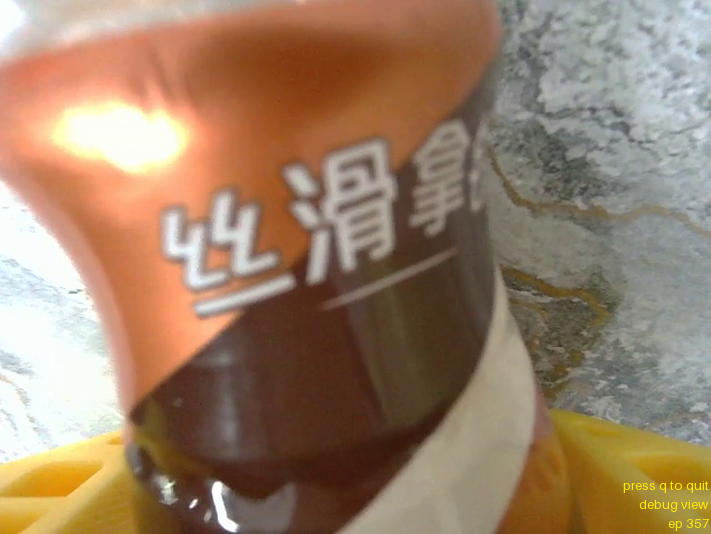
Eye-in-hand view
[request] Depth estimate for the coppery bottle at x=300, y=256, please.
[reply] About 5.7cm
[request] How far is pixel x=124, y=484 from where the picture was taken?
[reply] About 6.6cm
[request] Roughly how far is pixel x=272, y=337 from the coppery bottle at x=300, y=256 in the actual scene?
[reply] About 1.2cm
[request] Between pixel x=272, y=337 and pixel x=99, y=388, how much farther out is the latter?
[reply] About 2.6cm
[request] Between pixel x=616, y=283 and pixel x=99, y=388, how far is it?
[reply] About 9.7cm
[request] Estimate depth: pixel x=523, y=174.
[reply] About 6.0cm
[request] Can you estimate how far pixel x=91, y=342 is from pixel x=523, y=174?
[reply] About 7.8cm
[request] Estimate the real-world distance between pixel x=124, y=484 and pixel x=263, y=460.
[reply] About 2.5cm
